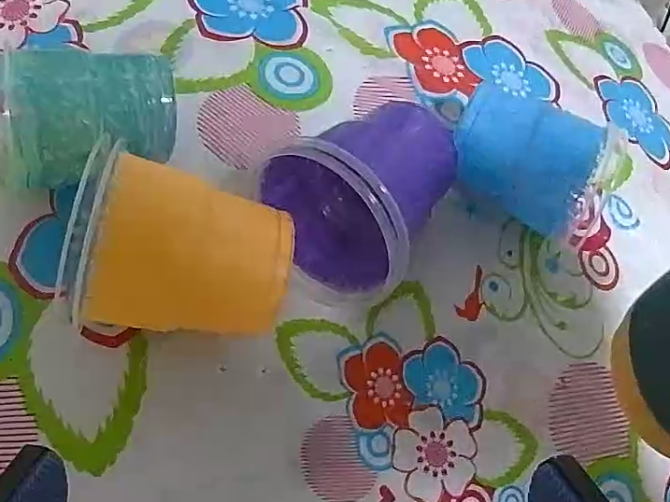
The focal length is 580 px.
> In standard image coordinates, is the x value of the blue cup at (529,153) less than half the image width?
no
> If the picture were rotated 90 degrees to the left, would the purple cup at (393,188) sit below or above the orange cup at (165,250)?
above
> If the orange cup at (165,250) is struck on the side facing toward the blue cup at (529,153), which way does it get knocked from the camera's view, right or left?
left
